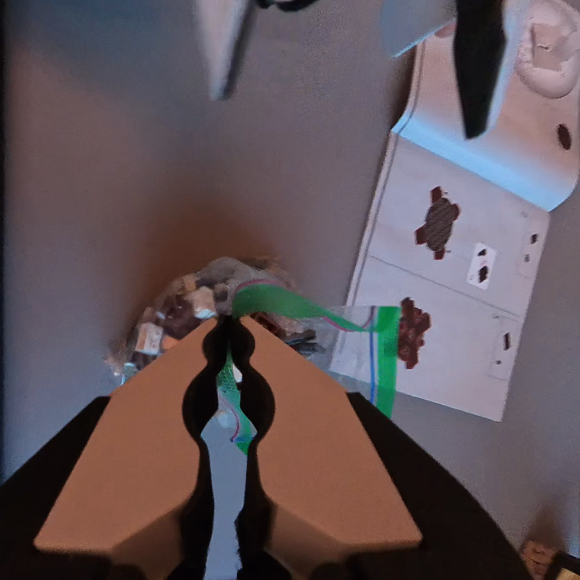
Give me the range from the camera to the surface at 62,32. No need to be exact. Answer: 27 cm
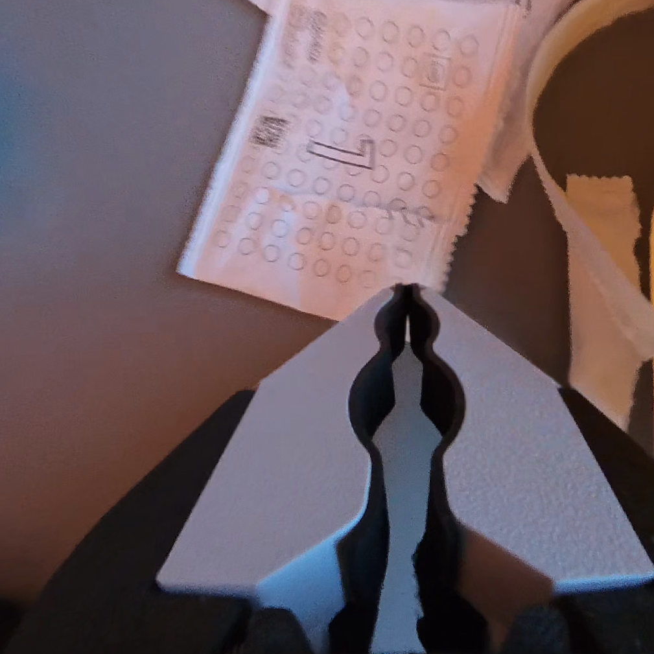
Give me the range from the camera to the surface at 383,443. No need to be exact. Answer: 17 cm
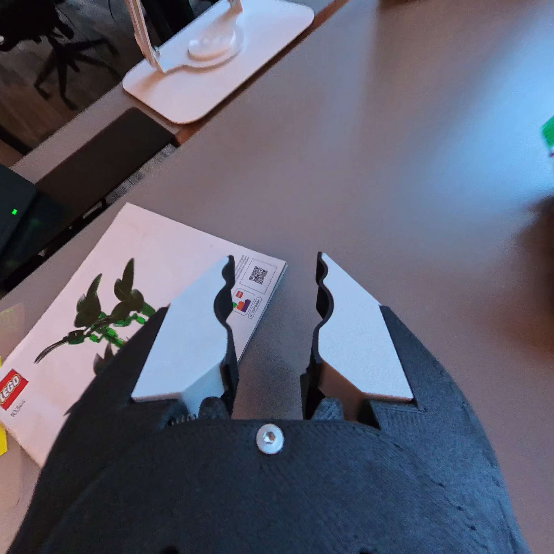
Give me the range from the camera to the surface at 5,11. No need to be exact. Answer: 131 cm
